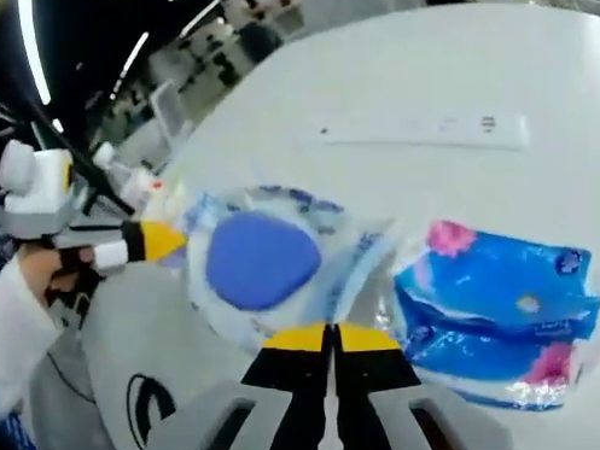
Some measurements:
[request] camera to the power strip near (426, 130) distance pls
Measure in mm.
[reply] Approximately 221mm
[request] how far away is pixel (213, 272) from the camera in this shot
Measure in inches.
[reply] Approximately 7.9in
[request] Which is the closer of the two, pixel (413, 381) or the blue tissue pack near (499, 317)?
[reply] Pixel (413, 381)
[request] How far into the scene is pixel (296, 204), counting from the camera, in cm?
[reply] Approximately 19.3cm
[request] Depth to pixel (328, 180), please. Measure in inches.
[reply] Approximately 10.0in
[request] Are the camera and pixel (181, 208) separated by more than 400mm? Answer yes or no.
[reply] No
